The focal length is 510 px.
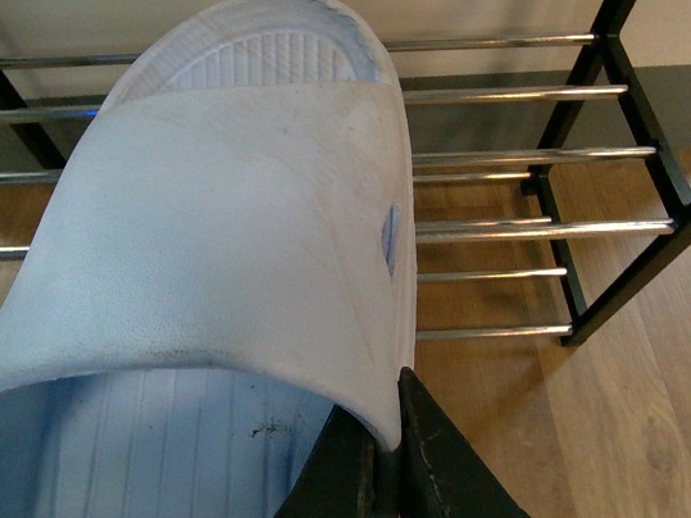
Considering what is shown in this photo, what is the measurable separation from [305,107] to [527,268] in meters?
0.506

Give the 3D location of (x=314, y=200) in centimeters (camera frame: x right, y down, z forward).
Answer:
(-0.5, -1.0, 9.1)

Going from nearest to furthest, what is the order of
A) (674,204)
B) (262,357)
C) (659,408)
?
(262,357), (674,204), (659,408)

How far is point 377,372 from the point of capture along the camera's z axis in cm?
8.0

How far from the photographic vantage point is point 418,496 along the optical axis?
0.233 feet

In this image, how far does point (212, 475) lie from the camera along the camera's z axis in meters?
0.119

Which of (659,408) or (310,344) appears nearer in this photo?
(310,344)

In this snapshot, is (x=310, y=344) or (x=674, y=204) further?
(x=674, y=204)

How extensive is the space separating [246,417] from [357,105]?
0.081m

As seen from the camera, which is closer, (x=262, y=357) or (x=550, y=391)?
(x=262, y=357)

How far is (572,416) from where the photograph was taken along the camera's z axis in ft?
1.586

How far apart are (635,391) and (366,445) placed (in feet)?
1.701

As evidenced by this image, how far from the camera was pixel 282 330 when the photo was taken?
0.072m

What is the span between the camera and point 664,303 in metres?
0.544

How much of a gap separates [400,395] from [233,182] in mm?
45

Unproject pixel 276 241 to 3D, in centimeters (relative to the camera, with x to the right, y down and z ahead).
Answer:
(-1.1, -0.3, 8.1)

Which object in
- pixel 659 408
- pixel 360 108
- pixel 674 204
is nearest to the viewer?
pixel 360 108

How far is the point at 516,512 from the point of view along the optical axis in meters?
0.063

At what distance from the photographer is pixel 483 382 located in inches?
19.79

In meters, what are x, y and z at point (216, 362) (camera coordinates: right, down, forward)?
(-0.017, 0.014, 0.068)

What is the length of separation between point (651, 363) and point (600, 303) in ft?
0.390

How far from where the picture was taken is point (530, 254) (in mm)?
575
